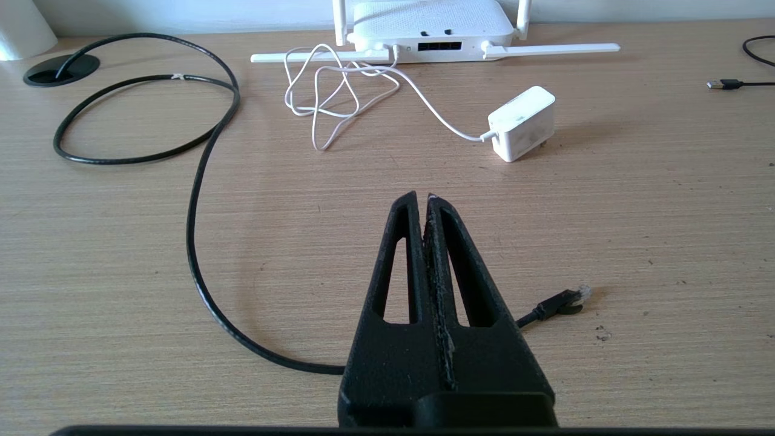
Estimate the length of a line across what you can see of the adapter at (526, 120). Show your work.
Real size ≈ 7.2 cm
Edges: (491, 144), (554, 103)
Apparent size = √((554 − 491)² + (144 − 103)²) = 75 px
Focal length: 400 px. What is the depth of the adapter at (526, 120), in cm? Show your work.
Depth = focal length × real size / apparent size = 400 × 7.2 / 75 = 38.4 cm
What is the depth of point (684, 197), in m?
0.367
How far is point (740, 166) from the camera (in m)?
0.400
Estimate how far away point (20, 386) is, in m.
0.266
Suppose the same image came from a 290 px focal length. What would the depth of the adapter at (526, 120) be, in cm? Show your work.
Depth = focal length × real size / apparent size = 290 × 7.2 / 75 = 27.8 cm
